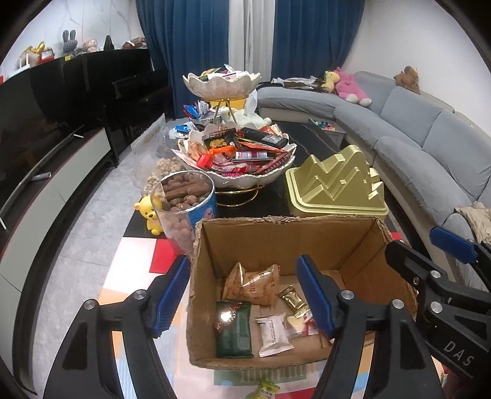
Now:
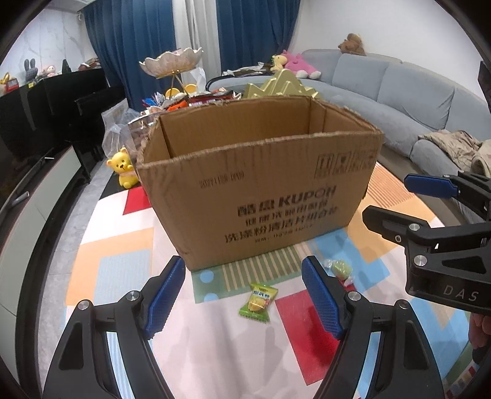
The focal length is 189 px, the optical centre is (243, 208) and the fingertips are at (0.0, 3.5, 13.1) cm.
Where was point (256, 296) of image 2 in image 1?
[262, 394]
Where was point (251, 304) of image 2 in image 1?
[256, 397]
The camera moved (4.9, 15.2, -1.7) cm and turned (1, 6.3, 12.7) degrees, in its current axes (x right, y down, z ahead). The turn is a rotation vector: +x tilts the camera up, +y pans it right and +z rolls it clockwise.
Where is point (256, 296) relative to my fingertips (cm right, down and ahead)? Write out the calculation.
In image 1: (262, 394)
Lens distortion: too large to triangulate
Depth ~ 17.7 cm
Right of the camera ~ 1.3 cm
Down from the camera ~ 8.9 cm
Offset = (right, down, depth) - fingertips = (1.3, 8.9, 17.7) - (0.0, 3.5, 13.1) = (1.3, 5.4, 4.6) cm
If I closed now, would that point be between the fingertips? no
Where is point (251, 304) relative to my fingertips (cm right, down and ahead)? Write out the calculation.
In image 1: (256, 397)
Lens distortion: too large to triangulate
Depth ~ 17.2 cm
Right of the camera ~ 0.8 cm
Down from the camera ~ 9.6 cm
Offset = (right, down, depth) - fingertips = (0.8, 9.6, 17.2) - (0.0, 3.5, 13.1) = (0.8, 6.1, 4.1) cm
If I closed now, would that point be between the fingertips? no
